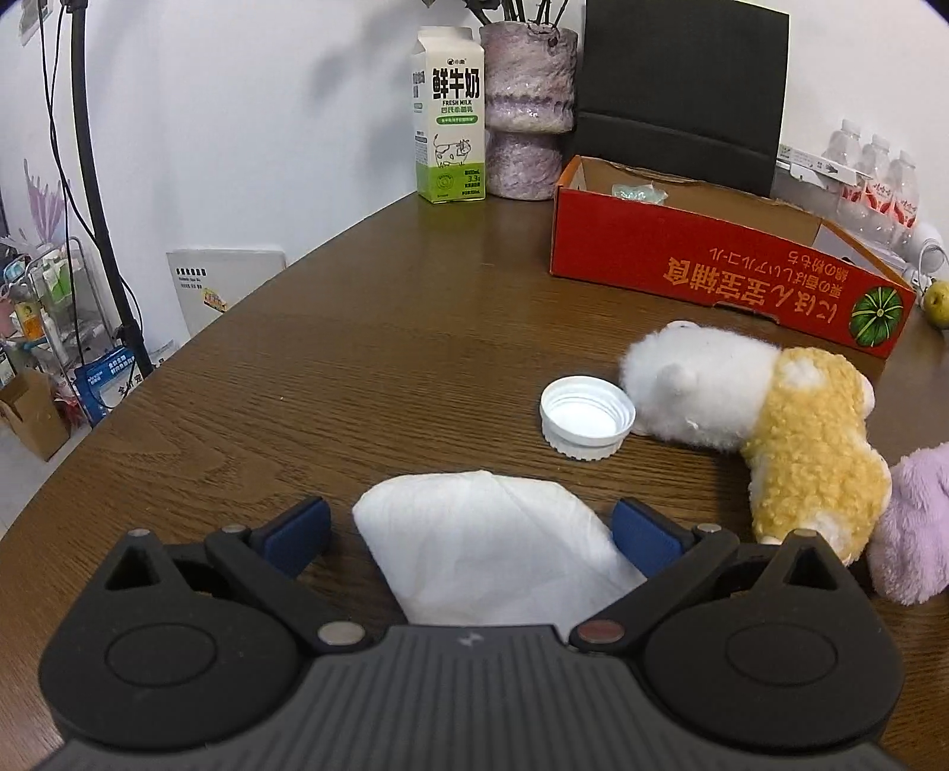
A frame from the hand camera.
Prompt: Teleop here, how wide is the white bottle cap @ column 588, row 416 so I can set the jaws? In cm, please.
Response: roughly 3.9 centimetres

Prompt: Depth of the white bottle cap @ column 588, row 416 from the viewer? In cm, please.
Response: roughly 18.1 centimetres

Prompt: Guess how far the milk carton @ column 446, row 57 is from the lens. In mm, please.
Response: roughly 402 millimetres

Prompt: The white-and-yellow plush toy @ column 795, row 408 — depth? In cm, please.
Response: roughly 13.5 centimetres

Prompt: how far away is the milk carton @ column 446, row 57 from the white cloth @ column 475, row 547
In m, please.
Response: roughly 0.516 metres

